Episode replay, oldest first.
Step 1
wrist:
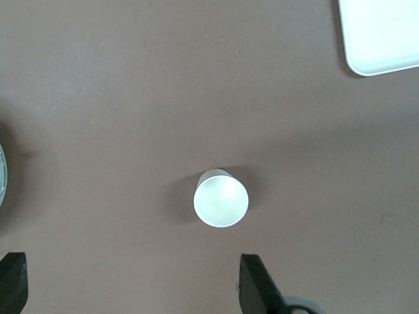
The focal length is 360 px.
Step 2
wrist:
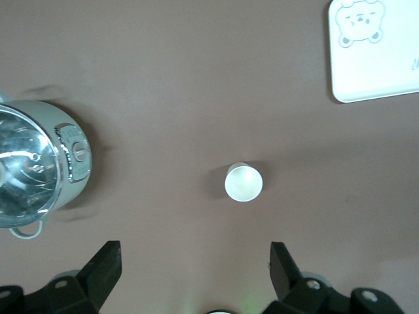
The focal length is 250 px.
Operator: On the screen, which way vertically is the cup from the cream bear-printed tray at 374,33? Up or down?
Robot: down
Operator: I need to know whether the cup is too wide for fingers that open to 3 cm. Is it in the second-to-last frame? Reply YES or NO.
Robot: YES
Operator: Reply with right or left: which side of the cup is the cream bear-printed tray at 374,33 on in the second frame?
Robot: right
